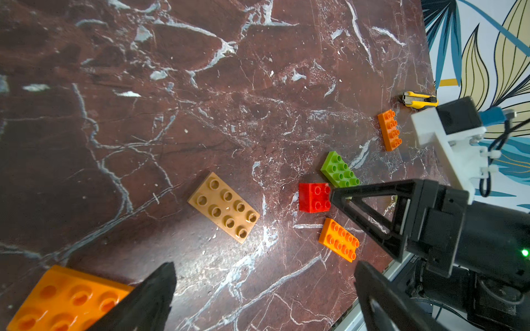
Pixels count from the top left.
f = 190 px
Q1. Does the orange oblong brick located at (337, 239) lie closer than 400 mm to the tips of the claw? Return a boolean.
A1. True

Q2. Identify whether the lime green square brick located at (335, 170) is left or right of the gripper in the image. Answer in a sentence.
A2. For alignment with the lime green square brick located at (335, 170), the direction of travel is right.

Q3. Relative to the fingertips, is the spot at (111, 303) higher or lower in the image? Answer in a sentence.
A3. The spot at (111, 303) is lower in the image.

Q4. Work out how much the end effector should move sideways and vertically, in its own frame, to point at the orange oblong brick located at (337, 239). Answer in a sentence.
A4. The alignment correction needed for the orange oblong brick located at (337, 239) in the end effector's frame is 9.7 cm to the right and 10.4 cm down.

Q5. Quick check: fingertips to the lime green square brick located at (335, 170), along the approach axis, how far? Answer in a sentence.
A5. The approach-axis offset between the TCP and the lime green square brick located at (335, 170) is 15.5 cm.

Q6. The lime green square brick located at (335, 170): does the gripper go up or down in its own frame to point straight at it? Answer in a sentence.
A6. For pointing at the lime green square brick located at (335, 170), the required vertical shift in the tool frame is down.

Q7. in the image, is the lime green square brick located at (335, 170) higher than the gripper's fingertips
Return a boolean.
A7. True.

